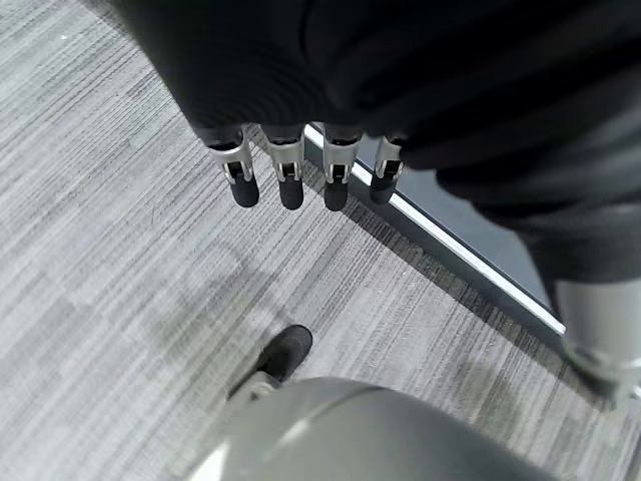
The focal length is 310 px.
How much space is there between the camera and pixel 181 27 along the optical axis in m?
0.064

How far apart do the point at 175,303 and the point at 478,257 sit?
1.759 feet

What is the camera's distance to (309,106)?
0.278 ft

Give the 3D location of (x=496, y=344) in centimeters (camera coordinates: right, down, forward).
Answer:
(36.4, 18.5, 67.4)

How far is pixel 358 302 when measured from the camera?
0.630 m

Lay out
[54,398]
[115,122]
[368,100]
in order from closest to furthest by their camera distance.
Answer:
[368,100]
[54,398]
[115,122]

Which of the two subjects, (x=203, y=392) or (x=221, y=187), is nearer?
(x=203, y=392)

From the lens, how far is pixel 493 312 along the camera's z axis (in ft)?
2.246

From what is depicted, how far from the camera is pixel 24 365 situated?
50.7 centimetres

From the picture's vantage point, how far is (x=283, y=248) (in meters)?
0.617

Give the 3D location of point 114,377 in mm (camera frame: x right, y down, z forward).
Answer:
(-360, 201, 530)

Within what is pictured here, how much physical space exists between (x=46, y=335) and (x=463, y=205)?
73.4 cm

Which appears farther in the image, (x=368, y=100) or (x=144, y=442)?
(x=144, y=442)

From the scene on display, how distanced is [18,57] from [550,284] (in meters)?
0.905

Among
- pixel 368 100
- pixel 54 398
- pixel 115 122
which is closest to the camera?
pixel 368 100

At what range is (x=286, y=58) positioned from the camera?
0.227 ft

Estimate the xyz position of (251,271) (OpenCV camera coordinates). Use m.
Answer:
(-0.145, 0.024, 0.599)

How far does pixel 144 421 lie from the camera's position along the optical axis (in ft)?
1.738

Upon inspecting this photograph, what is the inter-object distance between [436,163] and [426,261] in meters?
0.620

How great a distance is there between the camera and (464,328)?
2.183 feet

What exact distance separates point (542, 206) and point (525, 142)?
0.017 meters

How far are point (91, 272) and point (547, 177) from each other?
0.667 meters

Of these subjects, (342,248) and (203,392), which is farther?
(342,248)
